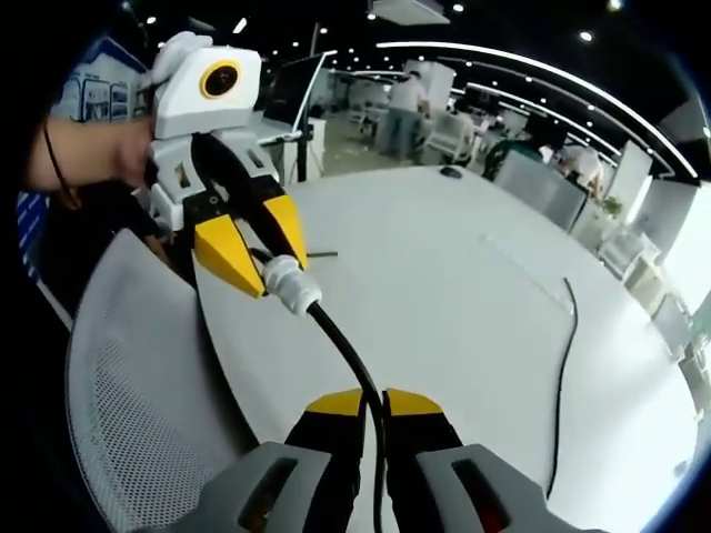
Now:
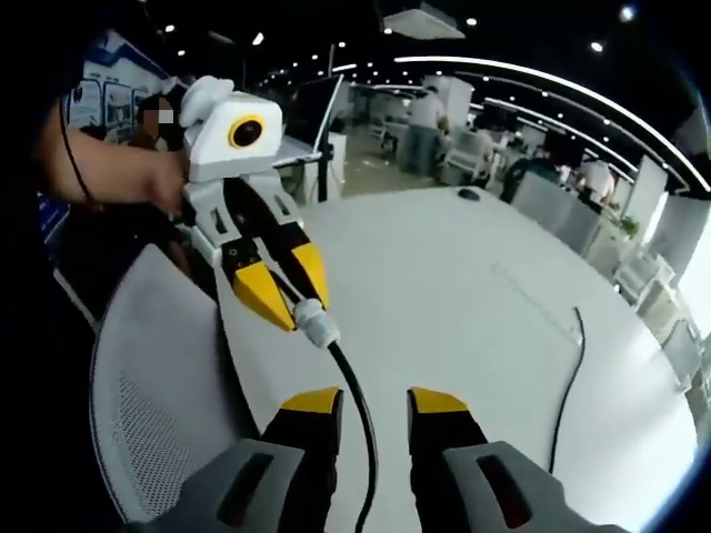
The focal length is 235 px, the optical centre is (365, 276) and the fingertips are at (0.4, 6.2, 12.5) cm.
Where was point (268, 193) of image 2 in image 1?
[241, 148]
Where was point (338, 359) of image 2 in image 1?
[324, 325]
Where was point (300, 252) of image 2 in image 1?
[273, 204]
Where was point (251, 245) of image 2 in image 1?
[217, 200]
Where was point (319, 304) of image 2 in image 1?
[294, 262]
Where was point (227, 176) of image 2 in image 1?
[196, 131]
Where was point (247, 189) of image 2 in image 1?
[218, 144]
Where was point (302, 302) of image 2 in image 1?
[274, 260]
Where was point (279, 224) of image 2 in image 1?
[251, 177]
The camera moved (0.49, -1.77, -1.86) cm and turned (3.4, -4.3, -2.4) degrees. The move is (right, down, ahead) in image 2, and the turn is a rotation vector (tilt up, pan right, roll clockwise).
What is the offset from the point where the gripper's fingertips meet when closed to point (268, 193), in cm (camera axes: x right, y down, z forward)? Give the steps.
Same point in image 1: (241, 148)
Lens distortion: too large to triangulate
Depth by eye ≈ 16.8 cm
Right of the camera ≈ -7.8 cm
Down from the camera ≈ -6.6 cm
From the fingertips = (right, down, depth) - fingertips = (-7.8, -6.6, 16.8) - (0.4, 6.2, 12.5) = (-8.2, -12.8, 4.3) cm
Between the fingers? no
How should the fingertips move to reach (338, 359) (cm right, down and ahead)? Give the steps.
Same point in image 1: (324, 325)
Lens distortion: too large to triangulate
Depth by eye ≈ 13.4 cm
Right of the camera ≈ -1.7 cm
Down from the camera ≈ 5.0 cm
From the fingertips = (right, down, depth) - fingertips = (-1.7, 5.0, 13.4) - (0.4, 6.2, 12.5) = (-2.1, -1.2, 0.9) cm
Between the fingers? maybe
